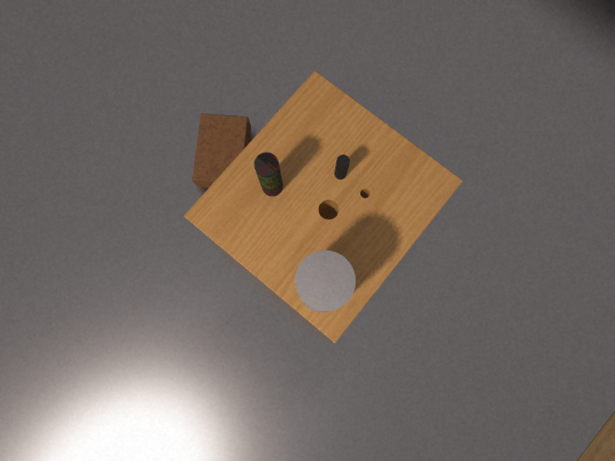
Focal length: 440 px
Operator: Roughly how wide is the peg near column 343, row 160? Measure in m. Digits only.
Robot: 0.008
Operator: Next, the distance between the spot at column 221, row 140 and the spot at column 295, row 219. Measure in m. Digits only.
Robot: 0.108
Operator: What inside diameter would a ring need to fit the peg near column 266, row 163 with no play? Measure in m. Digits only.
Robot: 0.013
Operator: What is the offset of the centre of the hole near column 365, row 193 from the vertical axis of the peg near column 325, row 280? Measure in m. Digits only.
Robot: 0.062
